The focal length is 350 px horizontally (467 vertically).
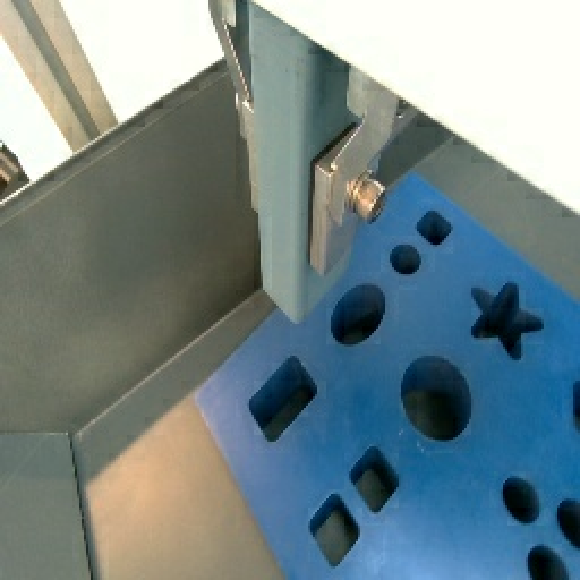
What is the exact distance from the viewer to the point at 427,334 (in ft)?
0.794

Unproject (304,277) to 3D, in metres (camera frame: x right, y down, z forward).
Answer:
(0.009, -0.004, 0.143)

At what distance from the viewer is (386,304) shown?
0.841 ft

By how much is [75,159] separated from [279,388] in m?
0.184

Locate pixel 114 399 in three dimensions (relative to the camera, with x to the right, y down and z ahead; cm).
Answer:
(-15.0, 7.3, 31.3)

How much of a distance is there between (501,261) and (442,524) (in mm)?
147

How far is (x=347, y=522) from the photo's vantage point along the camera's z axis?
0.805 ft

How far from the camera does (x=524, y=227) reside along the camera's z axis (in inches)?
12.68

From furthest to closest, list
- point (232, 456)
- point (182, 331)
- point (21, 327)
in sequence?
point (182, 331) → point (21, 327) → point (232, 456)

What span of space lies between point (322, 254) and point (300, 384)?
6.57 inches

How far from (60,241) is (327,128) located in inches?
8.70

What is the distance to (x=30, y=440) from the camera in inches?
11.16

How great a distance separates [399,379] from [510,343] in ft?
0.326

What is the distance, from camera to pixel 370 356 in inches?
9.53

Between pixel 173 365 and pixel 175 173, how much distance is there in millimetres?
131

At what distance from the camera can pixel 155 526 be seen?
26.6 cm

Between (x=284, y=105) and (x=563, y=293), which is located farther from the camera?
(x=563, y=293)

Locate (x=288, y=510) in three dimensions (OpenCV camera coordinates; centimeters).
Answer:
(0.3, 9.9, 21.1)

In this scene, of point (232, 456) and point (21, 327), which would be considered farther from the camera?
point (21, 327)

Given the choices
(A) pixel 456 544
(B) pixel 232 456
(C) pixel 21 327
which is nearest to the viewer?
(A) pixel 456 544

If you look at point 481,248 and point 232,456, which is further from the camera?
point 481,248

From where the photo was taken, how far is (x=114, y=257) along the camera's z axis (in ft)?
0.877

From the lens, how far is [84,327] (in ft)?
0.907
